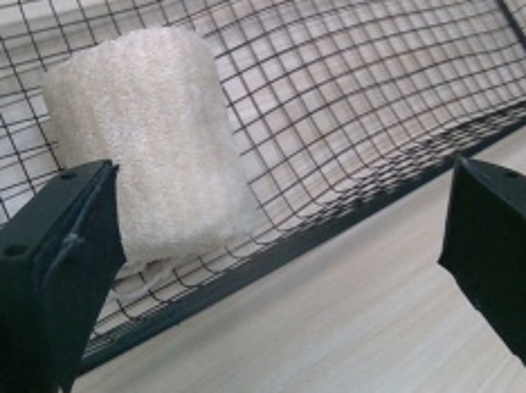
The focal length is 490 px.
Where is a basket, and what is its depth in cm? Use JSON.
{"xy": [410, 14], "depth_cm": 31.6}
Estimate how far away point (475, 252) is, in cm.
8.9
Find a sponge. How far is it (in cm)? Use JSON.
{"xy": [135, 99], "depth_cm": 16.4}
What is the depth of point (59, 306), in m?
0.072
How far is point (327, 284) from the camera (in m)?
0.237
